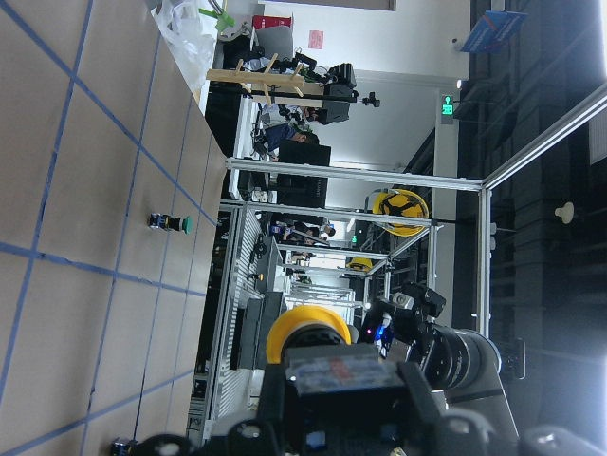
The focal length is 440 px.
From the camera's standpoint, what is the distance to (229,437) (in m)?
0.110

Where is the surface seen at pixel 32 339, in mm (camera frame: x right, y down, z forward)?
(-347, 142, 551)

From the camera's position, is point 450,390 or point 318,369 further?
point 450,390

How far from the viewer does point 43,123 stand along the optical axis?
52.6 cm

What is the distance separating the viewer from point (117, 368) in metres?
0.814

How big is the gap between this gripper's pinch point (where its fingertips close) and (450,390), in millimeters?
443

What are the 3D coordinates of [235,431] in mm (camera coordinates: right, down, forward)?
(-18, 52, 111)

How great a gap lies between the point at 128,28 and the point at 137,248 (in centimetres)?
39.2

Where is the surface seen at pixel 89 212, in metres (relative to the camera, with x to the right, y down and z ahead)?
(-0.327, -0.022, 0.659)

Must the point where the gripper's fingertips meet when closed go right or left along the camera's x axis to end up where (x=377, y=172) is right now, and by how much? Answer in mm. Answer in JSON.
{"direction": "right", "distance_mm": 220}

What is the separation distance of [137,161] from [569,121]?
3.002ft

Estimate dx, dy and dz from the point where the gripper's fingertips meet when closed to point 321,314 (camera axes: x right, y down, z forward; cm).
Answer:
(-0.5, -1.8, 4.4)

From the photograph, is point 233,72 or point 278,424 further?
point 233,72

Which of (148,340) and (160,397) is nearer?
(148,340)

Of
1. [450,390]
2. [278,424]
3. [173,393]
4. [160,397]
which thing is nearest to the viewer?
[278,424]

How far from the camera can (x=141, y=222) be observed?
2.818ft

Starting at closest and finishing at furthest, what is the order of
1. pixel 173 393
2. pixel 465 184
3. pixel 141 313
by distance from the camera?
1. pixel 141 313
2. pixel 173 393
3. pixel 465 184

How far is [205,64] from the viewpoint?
1.206 meters

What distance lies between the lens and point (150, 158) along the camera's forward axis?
0.866m

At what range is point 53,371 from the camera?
0.606 m

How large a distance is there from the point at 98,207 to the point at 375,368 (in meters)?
0.644

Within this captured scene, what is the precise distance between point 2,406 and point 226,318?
1.411 m

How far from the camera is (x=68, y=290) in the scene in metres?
0.622

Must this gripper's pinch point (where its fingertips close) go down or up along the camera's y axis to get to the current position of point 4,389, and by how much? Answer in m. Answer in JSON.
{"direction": "down", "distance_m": 0.129}

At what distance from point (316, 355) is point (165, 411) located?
1.147 metres

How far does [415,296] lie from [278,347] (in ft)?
0.829

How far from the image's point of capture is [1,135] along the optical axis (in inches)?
18.06
